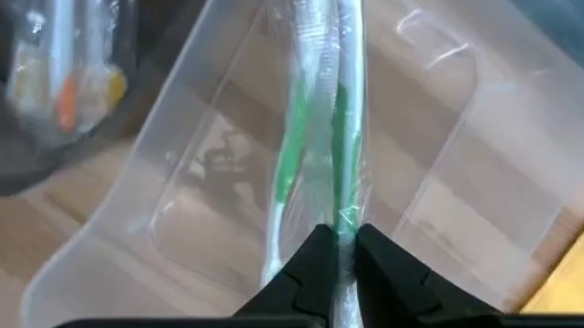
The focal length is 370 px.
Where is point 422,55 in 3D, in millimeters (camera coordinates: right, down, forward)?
(67, -56, 186)

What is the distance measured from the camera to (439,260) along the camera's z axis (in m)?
0.20

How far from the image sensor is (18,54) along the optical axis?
0.16 metres

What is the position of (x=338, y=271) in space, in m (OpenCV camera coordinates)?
(0.012, 0.027, 0.092)

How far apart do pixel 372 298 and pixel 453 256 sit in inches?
5.77

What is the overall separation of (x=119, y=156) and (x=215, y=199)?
52 millimetres

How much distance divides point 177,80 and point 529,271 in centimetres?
22.3

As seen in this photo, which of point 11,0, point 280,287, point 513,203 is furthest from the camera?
point 513,203

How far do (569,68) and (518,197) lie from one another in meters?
0.07

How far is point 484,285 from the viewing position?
20.6 centimetres

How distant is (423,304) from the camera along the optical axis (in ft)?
0.19

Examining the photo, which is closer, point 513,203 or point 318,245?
point 318,245

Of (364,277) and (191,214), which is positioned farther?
(191,214)

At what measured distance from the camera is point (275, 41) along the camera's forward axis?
7.28 inches

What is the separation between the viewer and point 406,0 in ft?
0.60

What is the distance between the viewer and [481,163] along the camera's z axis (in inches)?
7.67

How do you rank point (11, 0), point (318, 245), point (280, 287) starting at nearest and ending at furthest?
1. point (280, 287)
2. point (318, 245)
3. point (11, 0)

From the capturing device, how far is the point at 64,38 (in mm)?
165

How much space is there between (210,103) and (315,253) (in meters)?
0.13

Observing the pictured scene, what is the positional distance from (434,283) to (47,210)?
7.74 inches

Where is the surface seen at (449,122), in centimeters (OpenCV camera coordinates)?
(8.4, -2.2, 19.1)

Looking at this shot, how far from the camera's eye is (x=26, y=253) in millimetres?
195
